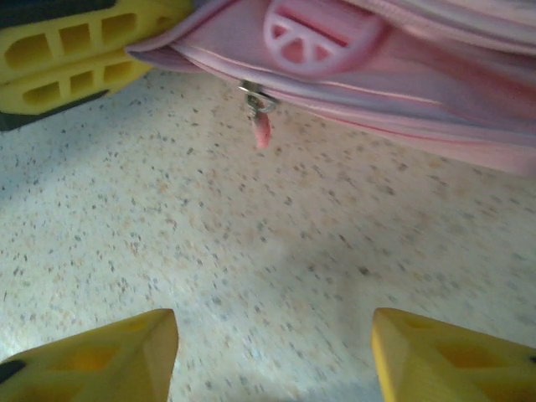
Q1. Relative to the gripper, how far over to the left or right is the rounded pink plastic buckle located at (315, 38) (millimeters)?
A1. To be in line with the rounded pink plastic buckle located at (315, 38), the fingertips should slide 12 mm to the right.

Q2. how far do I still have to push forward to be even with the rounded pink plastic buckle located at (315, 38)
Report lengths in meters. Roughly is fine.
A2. The forward distance from the fingertips along the gripper's pointing direction to the rounded pink plastic buckle located at (315, 38) is 0.04 m.

